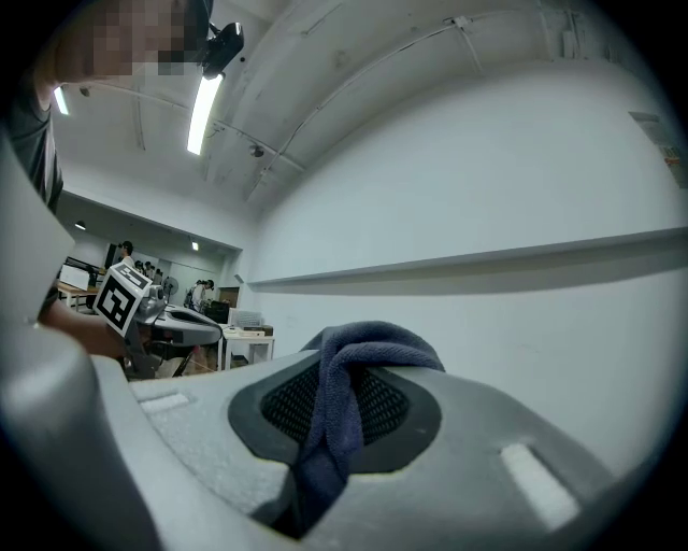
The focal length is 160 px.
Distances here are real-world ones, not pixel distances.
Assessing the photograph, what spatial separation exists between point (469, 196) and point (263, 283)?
251.6 cm

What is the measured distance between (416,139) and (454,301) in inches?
43.52

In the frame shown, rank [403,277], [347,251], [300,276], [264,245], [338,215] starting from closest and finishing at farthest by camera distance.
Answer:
1. [403,277]
2. [347,251]
3. [338,215]
4. [300,276]
5. [264,245]

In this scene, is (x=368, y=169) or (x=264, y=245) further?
(x=264, y=245)

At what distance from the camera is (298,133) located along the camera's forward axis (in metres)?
1.574

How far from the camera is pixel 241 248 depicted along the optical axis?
274.2cm

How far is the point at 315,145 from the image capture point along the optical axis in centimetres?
173.9

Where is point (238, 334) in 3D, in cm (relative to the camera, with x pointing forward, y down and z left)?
(164.0, 70.8, 120.4)

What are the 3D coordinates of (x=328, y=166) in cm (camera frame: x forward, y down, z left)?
(162.6, -119.7, 15.0)

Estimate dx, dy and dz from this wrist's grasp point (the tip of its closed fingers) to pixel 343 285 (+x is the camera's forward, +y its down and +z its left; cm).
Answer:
(117.6, 4.6, -1.9)

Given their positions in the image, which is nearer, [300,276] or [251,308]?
[300,276]

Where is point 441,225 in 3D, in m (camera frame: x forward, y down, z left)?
(0.707, -0.234, -0.486)

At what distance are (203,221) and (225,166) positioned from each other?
39.57 inches

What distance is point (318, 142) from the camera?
1.695 m

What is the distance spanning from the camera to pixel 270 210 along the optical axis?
2.683m

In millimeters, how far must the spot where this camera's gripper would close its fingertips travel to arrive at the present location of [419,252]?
780

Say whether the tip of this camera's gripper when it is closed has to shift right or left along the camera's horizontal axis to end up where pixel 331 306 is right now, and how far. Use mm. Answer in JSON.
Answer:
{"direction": "left", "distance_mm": 78}

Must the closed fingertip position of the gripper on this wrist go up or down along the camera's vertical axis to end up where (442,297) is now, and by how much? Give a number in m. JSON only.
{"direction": "down", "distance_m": 0.076}

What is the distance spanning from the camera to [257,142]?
1.536 metres

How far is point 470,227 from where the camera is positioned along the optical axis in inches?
23.94

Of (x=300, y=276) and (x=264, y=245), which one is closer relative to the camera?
(x=300, y=276)

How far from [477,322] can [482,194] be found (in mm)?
611

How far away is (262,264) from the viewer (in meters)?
2.260

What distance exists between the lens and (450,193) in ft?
2.278

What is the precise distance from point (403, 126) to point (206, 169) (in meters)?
3.090

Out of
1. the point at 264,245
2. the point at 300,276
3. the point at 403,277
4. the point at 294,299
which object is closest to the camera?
the point at 403,277

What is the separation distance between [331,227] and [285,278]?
77.7cm
